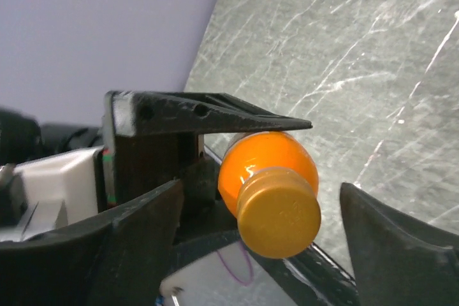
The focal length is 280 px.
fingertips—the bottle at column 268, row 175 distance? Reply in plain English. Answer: The gap from the gripper tips to the bottle at column 268, row 175 is around 0.8 inches.
